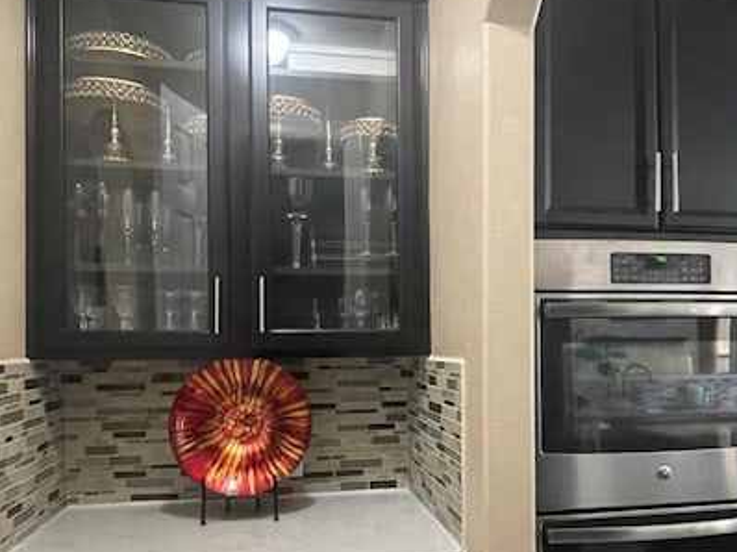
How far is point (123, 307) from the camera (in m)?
1.815
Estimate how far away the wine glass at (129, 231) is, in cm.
182.1
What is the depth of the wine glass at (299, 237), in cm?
188.9
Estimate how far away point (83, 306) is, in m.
1.782
